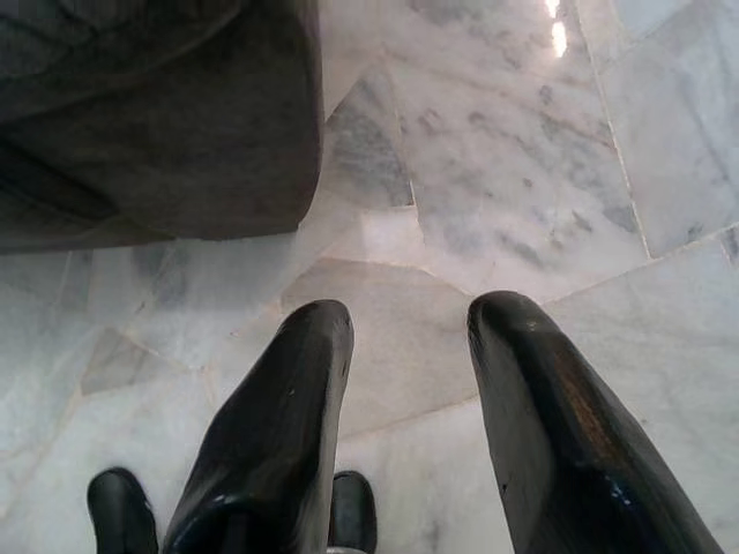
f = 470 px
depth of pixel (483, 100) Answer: It's about 74.6 cm away.
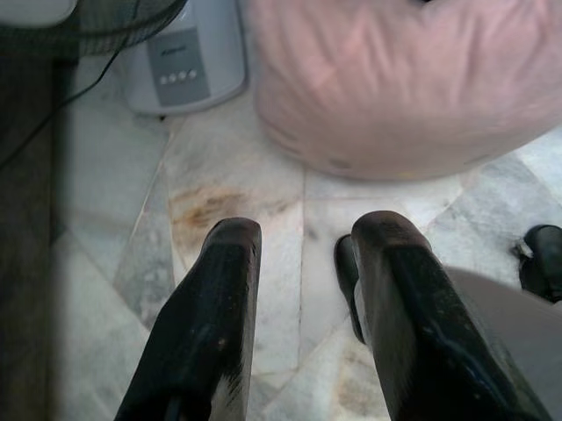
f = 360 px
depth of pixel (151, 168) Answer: It's about 69.3 cm away.
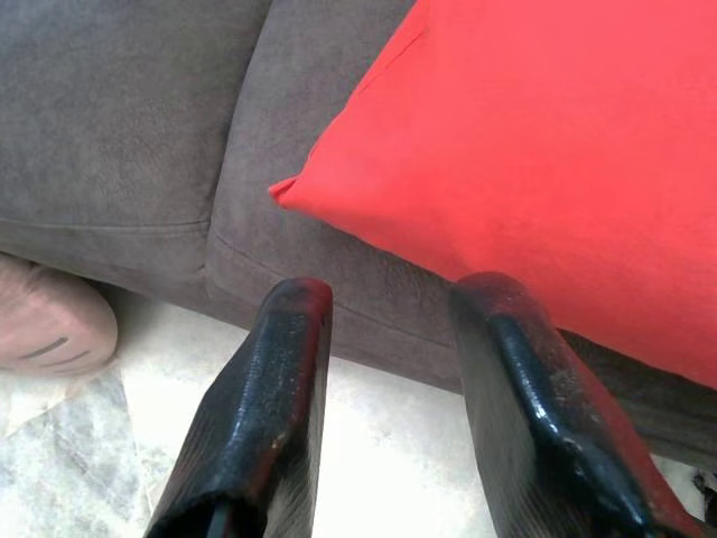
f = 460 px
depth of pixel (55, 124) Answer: It's about 33.2 cm away.
